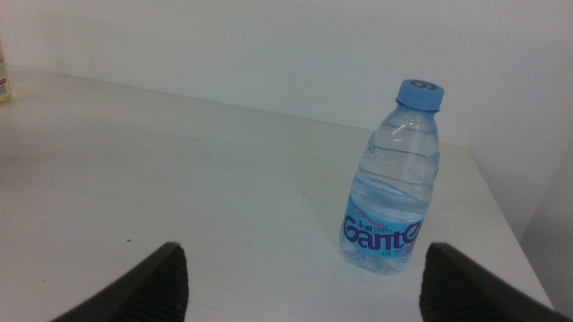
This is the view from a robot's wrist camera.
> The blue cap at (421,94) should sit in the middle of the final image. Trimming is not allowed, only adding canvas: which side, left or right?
Right
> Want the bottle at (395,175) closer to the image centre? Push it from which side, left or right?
Right
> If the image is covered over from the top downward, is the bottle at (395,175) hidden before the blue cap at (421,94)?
No
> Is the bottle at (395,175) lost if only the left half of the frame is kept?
Yes
